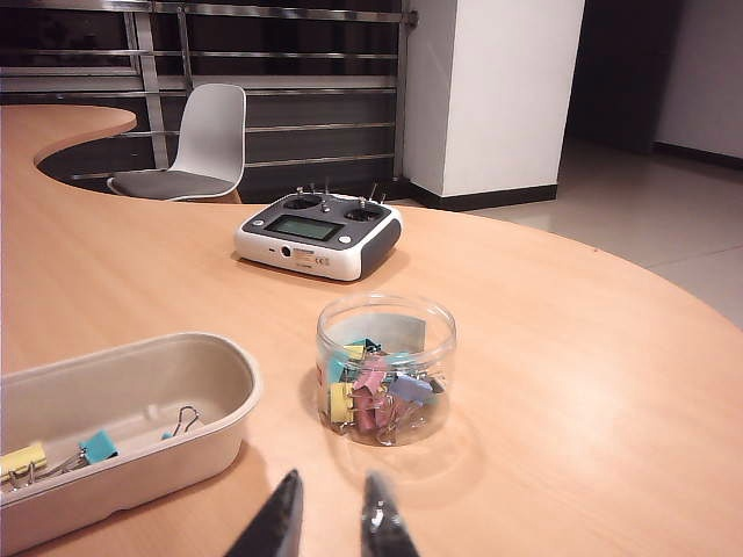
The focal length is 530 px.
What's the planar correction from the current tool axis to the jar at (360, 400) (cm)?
0.7 centimetres to the left, 16.7 centimetres down
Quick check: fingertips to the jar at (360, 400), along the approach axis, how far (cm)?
18.9 centimetres
